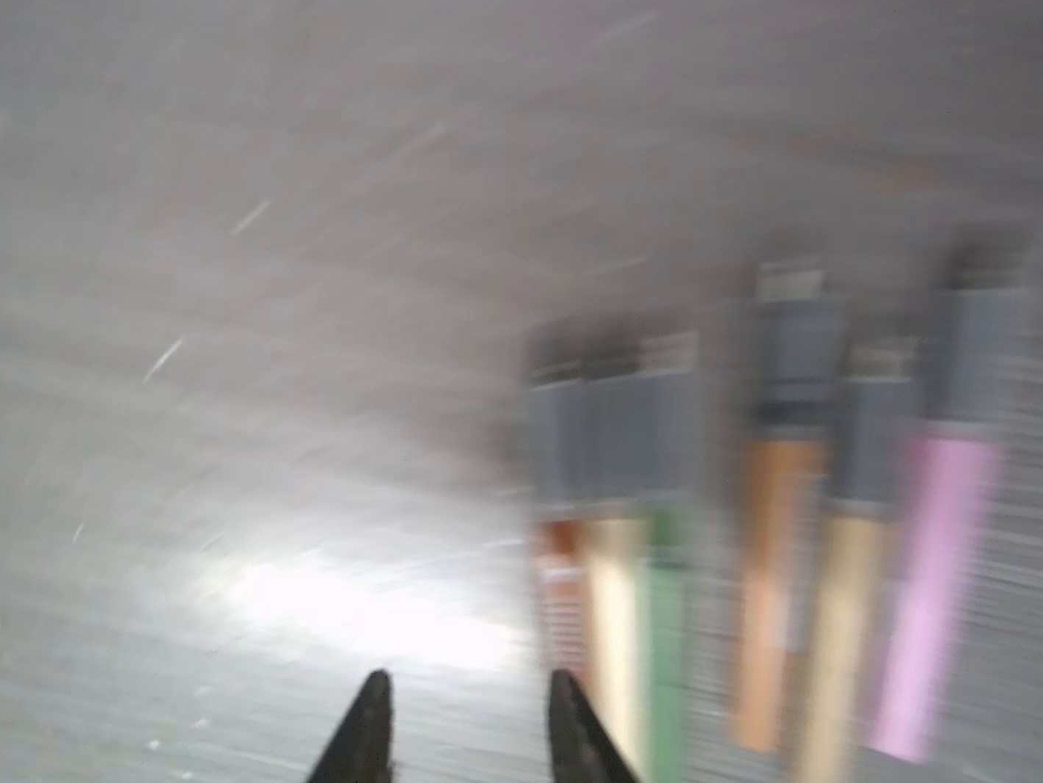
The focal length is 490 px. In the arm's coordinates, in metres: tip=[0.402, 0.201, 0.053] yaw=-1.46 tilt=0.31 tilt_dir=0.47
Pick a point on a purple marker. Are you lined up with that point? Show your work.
Purple marker: at (977, 315)
Spot straight below the gripper: (487, 585)
Offset right in the picture ≈ 0.110 m
Offset up in the picture ≈ 0.068 m
Picture right, in the arm's axes = (cos(yaw), sin(yaw)) = (cos(-1.46), sin(-1.46)) = (0.111, -0.994)
Picture up, in the arm's axes = (-sin(yaw), cos(yaw)) = (0.994, 0.111)
Move = offset right × picture right + offset up × picture up = 0.110 × (0.111, -0.994) + 0.068 × (0.994, 0.111) = (0.080, -0.102) m
New position = tip + move = (0.402, 0.201) + (0.080, -0.102) = (0.482, 0.099) m
Distance to move = √(0.080² + (-0.102)²) = 0.130 m
Lined up (within 0.02 m)? 0.130 ≥ 0.02, so no
